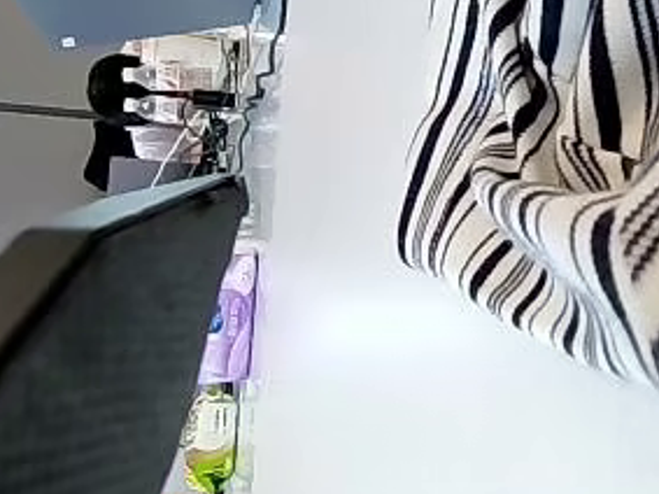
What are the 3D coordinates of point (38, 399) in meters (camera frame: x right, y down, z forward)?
(-0.023, 0.012, 0.067)

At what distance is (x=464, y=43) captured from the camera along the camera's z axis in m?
0.155

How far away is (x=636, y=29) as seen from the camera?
0.296 feet

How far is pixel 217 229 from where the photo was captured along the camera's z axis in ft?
0.314

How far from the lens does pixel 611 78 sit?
98mm

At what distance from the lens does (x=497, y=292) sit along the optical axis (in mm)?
134

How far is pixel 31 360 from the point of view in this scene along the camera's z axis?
0.218ft

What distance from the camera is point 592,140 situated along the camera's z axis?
104 mm

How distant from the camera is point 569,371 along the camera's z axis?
0.126 metres

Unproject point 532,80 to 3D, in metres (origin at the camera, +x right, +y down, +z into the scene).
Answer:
(0.037, -0.031, 0.124)

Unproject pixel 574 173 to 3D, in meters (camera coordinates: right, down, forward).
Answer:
(0.039, -0.012, 0.109)

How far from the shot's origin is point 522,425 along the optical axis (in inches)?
5.65
